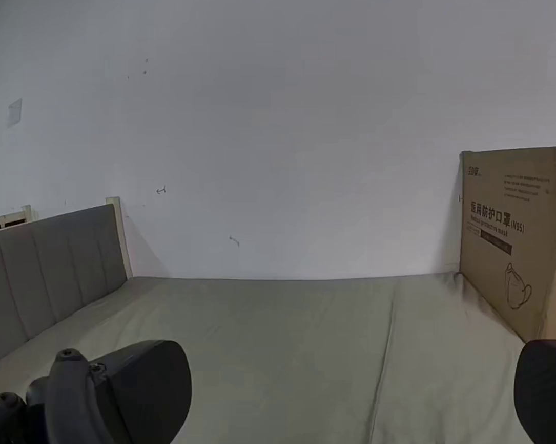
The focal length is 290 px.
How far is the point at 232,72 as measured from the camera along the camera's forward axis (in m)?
1.084

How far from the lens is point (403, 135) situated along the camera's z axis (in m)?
0.991

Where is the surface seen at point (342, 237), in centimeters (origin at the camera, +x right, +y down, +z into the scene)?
(24.7, 6.2, 111.2)

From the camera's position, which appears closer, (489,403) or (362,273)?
(489,403)

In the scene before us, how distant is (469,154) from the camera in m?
0.885

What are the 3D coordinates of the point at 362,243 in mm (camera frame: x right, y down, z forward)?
(325, 87, 1099)

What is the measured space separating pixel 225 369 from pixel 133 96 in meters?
1.198

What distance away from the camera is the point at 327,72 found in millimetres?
1009

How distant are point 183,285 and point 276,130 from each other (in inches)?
29.09

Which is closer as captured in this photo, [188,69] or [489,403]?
[489,403]

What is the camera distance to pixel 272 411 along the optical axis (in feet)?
1.620

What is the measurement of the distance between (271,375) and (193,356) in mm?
224

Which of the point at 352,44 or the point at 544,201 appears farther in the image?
the point at 352,44

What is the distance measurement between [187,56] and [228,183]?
0.589 metres

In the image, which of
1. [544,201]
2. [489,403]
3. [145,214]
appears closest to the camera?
[489,403]

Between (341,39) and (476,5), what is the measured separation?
2.058 ft

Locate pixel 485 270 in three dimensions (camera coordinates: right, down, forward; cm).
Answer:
(66.8, 17.3, 77.6)

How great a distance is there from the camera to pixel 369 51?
956mm

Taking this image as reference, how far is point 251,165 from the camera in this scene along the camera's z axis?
113.7 cm

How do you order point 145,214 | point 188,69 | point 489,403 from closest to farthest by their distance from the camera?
point 489,403
point 188,69
point 145,214

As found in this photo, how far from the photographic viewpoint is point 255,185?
3.769 feet

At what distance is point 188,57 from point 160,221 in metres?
0.720

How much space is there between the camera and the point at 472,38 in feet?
2.720
